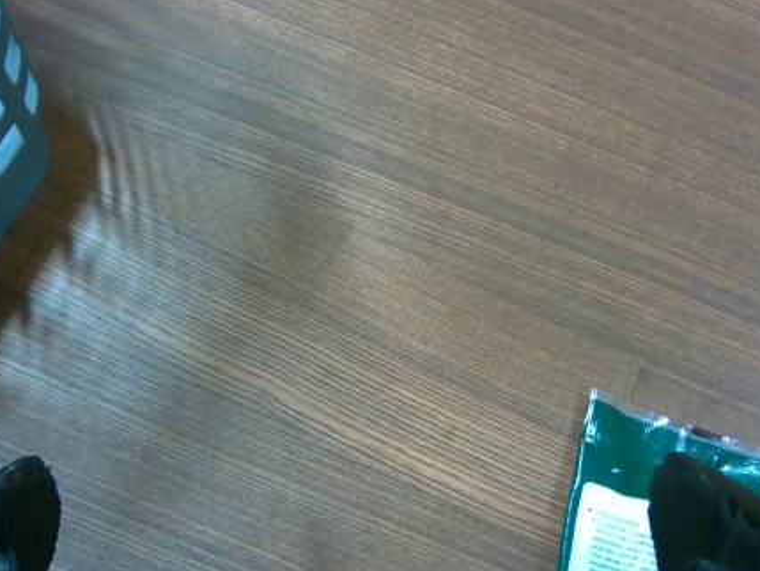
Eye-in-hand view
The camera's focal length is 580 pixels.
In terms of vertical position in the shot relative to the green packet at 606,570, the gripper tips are further up.
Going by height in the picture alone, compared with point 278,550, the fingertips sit higher.
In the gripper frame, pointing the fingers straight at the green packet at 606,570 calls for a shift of 11.3 centimetres to the right and 15.6 centimetres down.
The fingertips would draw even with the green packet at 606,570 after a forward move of 10.4 centimetres.
